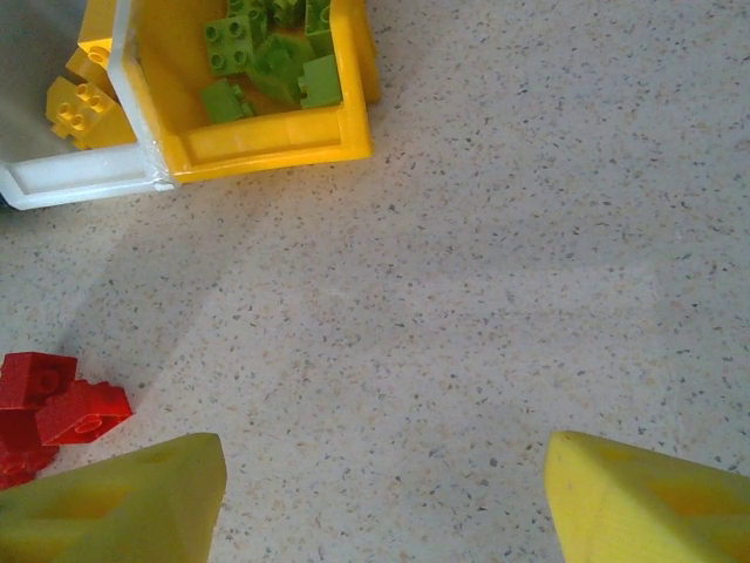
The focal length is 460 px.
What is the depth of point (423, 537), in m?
0.215
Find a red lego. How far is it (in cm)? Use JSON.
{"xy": [74, 416], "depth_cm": 24.2}
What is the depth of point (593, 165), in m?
0.243
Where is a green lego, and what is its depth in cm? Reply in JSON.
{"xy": [319, 82], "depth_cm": 25.5}
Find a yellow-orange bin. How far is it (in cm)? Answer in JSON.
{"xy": [283, 137], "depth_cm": 24.8}
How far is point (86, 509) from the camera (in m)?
0.072
